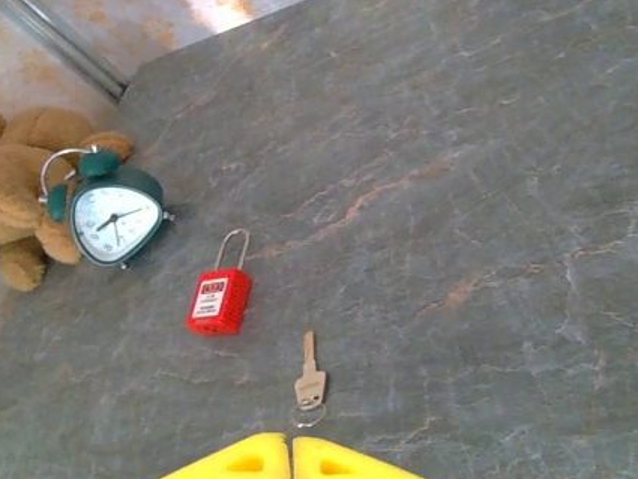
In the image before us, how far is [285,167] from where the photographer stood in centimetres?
49.4

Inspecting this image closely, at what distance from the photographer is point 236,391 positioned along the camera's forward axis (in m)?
0.398

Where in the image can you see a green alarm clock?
[111, 218]

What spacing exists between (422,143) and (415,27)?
5.14 inches

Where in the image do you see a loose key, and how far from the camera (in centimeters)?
[309, 373], 36.7 centimeters

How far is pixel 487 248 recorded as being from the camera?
344 mm

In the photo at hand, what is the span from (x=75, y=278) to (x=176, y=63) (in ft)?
1.004

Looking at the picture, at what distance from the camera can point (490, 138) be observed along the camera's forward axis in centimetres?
38.4

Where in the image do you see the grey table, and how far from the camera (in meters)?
(562, 189), 0.336 meters

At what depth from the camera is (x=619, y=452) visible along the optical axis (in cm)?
25.5

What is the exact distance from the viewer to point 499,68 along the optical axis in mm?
412

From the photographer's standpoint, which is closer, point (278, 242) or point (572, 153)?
point (572, 153)

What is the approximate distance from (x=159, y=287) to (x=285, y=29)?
0.303 m

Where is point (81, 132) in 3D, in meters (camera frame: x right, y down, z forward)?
(-0.285, -0.128, 0.694)

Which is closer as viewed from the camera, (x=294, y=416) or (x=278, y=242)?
(x=294, y=416)

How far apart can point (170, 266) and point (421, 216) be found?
243 mm

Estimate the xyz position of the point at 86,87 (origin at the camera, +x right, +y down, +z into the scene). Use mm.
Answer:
(-335, -218, 830)

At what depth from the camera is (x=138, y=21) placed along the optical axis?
73.6cm

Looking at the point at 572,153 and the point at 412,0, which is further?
the point at 412,0

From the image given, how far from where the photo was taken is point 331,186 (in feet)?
1.472
